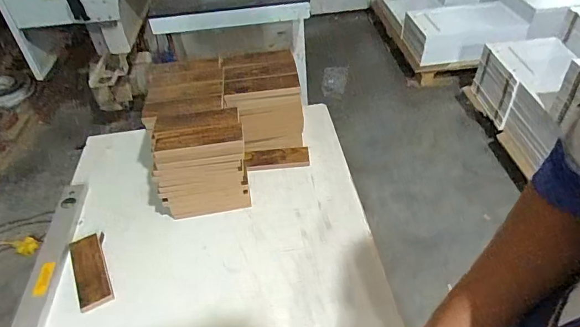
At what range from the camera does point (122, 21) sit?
64.54 inches

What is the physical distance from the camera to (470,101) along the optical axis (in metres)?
2.50

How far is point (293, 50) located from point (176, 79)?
3.719 feet

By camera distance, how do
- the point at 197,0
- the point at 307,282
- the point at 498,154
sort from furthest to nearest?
the point at 498,154 > the point at 197,0 > the point at 307,282

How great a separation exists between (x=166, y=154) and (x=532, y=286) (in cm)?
62.8

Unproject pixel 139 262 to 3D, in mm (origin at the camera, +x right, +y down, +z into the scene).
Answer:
(-309, 202, 844)

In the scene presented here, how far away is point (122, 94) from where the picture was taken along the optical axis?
2.10 m

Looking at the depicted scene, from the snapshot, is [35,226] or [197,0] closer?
[197,0]

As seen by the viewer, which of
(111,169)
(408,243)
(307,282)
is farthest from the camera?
(408,243)

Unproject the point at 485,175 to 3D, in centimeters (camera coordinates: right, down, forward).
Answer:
(104.9, 6.4, 221.1)

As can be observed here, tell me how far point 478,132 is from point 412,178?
557mm

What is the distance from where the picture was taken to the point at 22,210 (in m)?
2.00

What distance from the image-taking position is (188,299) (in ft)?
2.60

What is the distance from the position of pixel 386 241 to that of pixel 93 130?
1836 millimetres

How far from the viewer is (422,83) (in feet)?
9.04

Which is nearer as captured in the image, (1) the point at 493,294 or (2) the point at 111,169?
(1) the point at 493,294

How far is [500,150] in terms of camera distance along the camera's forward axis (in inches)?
82.49

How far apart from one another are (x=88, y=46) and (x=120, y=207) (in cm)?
162.6

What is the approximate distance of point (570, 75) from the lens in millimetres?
1662

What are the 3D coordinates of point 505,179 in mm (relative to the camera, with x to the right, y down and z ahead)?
(1133, 83, 2173)

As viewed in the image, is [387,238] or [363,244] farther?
[387,238]

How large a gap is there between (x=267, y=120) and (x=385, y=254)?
1.06 meters

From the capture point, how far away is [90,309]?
0.76 meters
